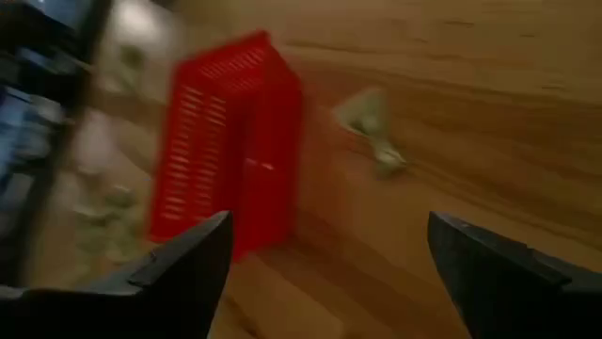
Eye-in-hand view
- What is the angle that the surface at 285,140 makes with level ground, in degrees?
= 79
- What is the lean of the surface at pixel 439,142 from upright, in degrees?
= 90
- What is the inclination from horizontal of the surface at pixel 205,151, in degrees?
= 81
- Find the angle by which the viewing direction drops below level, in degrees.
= 53
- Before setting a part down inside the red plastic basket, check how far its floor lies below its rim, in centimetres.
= 5.4
